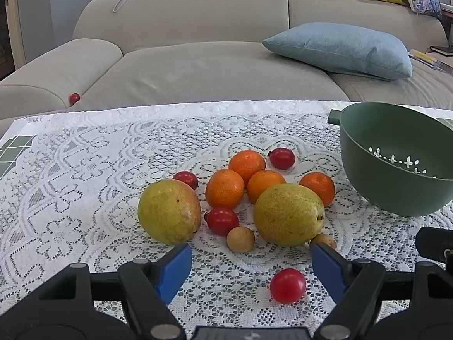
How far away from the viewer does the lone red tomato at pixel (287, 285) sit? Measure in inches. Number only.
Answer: 9.0
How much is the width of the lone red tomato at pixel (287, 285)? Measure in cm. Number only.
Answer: 3.2
